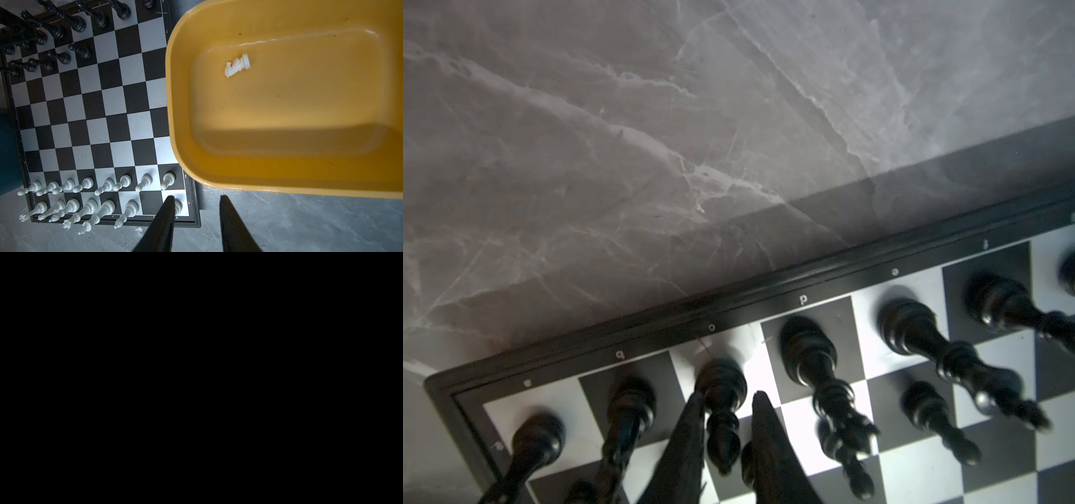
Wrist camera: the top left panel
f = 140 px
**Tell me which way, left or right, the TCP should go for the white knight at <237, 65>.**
To grasp the white knight at <237, 65>, the jaws have to slide right.

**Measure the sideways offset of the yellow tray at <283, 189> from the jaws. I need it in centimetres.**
The left/right displacement of the yellow tray at <283, 189> relative to the tool tip is 7.8 cm to the right.

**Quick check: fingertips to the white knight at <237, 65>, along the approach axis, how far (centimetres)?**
Measured along the approach axis, the fingertips are short of the white knight at <237, 65> by 12.2 cm.

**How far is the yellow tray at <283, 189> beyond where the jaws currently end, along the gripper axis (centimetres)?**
The axial distance from the jaws to the yellow tray at <283, 189> is 2.4 cm.

